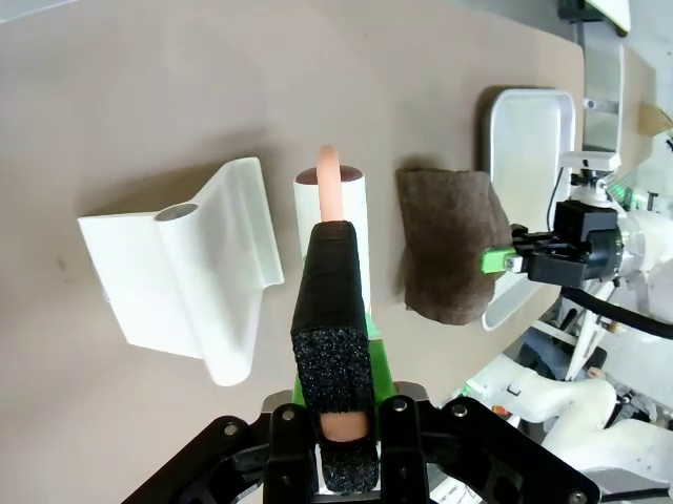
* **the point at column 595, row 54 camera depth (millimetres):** 2638
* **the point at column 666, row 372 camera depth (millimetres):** 2917
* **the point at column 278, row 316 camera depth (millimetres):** 332
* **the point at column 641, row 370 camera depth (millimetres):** 3133
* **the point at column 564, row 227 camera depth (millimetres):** 345
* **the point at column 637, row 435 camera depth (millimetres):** 620
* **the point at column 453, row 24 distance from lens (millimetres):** 346
